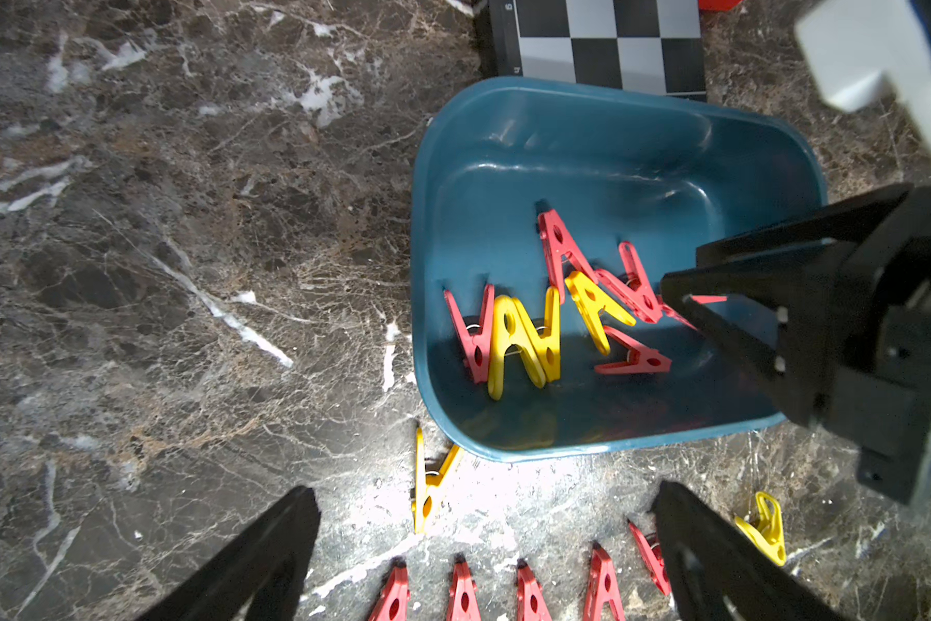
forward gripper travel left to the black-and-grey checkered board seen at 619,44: 7.6 inches
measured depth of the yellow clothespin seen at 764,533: 11.0 inches
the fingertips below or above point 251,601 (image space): above
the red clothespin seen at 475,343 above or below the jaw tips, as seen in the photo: above
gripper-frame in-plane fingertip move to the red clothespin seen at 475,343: 0.2 inches to the left, 1.0 inches down
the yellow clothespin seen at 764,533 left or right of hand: right
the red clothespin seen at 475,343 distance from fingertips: 4.5 inches
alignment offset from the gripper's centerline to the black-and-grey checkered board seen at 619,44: 3.3 inches to the right, 4.8 inches up
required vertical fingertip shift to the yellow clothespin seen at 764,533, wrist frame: 7.6 inches down
